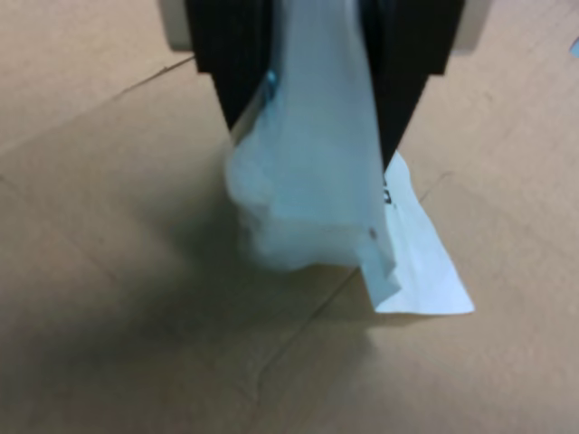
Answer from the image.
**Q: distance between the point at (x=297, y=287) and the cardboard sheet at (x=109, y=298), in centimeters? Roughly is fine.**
4 centimeters

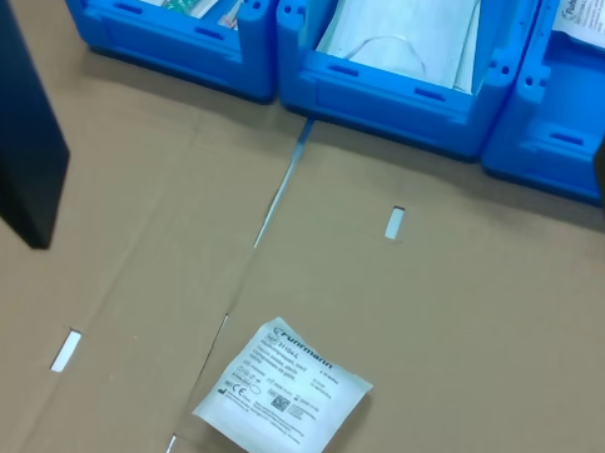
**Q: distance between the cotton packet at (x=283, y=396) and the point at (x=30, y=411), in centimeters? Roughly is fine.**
14 centimeters

